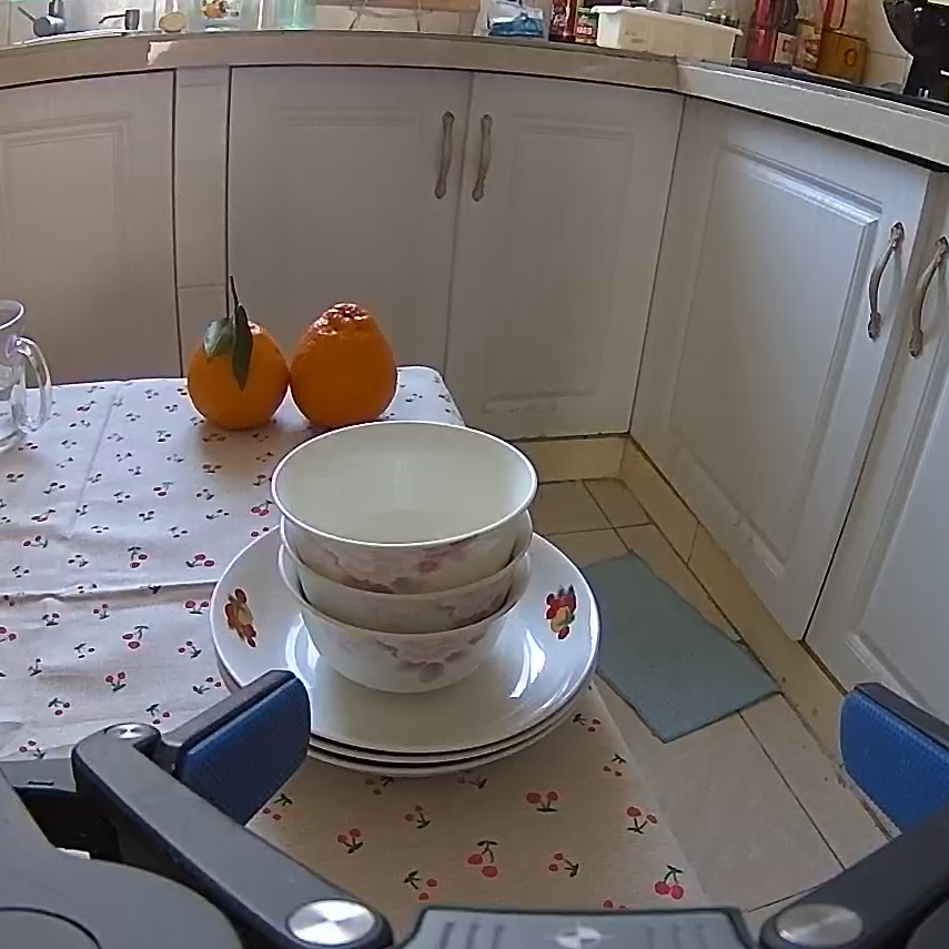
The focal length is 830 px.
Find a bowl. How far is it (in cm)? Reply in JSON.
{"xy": [381, 505], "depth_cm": 36.1}
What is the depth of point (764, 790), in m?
1.042
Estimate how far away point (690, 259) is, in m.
1.357
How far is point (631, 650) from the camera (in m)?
1.256
